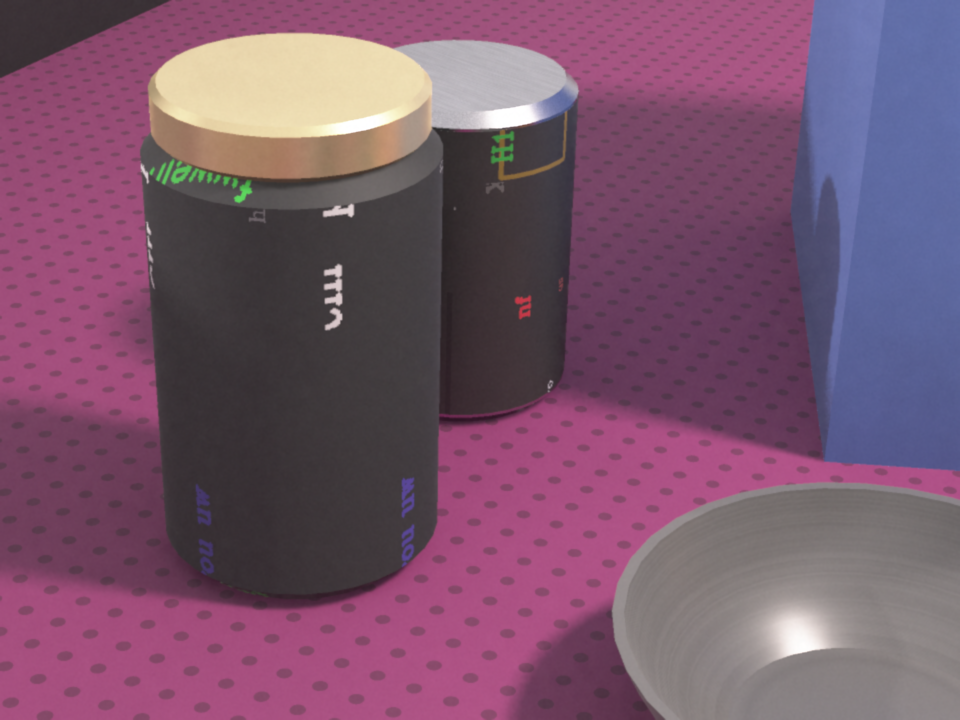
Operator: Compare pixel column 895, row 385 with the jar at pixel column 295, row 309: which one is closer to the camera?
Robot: jar at pixel column 295, row 309
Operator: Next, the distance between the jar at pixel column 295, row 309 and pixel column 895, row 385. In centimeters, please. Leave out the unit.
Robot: 21.0
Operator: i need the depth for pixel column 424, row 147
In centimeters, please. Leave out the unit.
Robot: 49.4
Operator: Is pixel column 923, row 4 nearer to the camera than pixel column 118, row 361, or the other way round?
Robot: pixel column 923, row 4
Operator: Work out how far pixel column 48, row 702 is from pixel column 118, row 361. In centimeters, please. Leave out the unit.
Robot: 18.6
